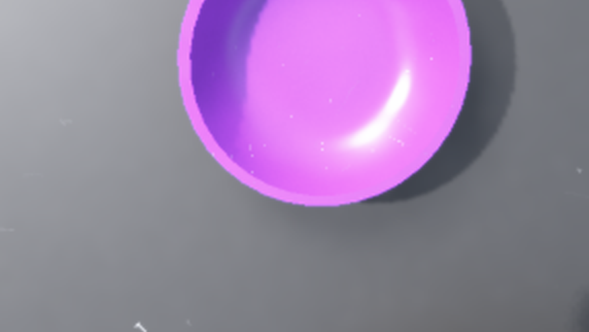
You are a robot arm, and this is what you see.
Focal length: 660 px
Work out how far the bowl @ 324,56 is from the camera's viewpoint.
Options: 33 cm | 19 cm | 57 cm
19 cm
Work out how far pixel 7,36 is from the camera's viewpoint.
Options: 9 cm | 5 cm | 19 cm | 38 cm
19 cm
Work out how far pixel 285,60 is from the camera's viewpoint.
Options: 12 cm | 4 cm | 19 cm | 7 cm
19 cm
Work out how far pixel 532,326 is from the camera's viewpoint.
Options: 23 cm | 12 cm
23 cm
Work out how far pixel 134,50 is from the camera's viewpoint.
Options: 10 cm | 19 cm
19 cm
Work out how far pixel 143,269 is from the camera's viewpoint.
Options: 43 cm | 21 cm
21 cm
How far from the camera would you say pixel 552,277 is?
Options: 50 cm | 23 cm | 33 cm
23 cm
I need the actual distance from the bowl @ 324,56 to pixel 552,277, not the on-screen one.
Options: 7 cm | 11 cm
11 cm
